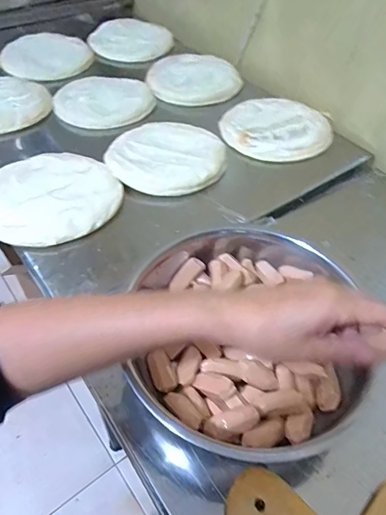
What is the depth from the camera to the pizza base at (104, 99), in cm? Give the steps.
Opposite edges: (52, 103), (156, 103)
True size across the line of sight ~ 20.8 cm
Size in the image = 156 - 52 = 104 px
Focal length ~ 400 px
Distance from the camera = focal length * true size / size in the image = 400 * 20.8 / 104 = 80.0 cm
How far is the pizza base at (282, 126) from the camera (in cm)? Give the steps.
Opposite edges: (218, 129), (333, 129)
True size across the line of sight ~ 21.2 cm
Size in the image = 333 - 218 = 115 px
Distance from the camera = focal length * true size / size in the image = 400 * 21.2 / 115 = 73.7 cm
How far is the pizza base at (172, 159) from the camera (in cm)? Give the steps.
Opposite edges: (103, 158), (226, 158)
True size across the line of sight ~ 20.6 cm
Size in the image = 226 - 103 = 123 px
Distance from the camera = focal length * true size / size in the image = 400 * 20.6 / 123 = 67.0 cm
